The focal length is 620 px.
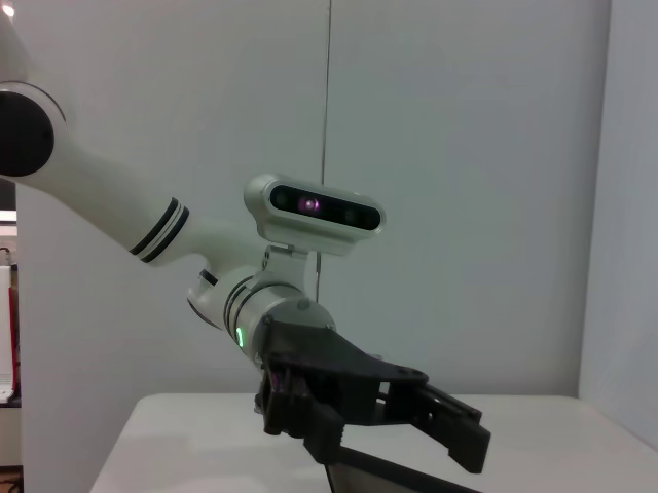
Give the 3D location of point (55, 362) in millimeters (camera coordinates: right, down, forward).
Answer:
(-338, 137, 756)

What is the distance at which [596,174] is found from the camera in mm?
843

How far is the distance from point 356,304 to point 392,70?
0.301 m

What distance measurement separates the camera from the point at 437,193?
2.660 feet

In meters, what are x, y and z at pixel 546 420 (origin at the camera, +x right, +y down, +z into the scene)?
(0.260, 0.214, 0.776)

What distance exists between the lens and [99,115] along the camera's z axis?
0.723 meters

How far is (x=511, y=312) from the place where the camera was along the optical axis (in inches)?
33.76

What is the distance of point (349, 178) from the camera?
78.5cm

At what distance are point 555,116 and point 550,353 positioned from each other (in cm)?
32.6

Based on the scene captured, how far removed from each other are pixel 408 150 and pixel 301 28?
198mm

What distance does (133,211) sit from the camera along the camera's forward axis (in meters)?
0.412

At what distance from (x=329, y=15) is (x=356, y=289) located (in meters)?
0.339

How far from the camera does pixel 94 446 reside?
0.781 metres

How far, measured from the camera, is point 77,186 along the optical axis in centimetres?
39.6

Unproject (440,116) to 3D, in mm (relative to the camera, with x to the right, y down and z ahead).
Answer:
(133, -168, 795)

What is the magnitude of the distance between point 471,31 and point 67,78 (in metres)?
0.484

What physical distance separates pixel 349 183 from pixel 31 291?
400 millimetres

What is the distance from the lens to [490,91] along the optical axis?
0.802m
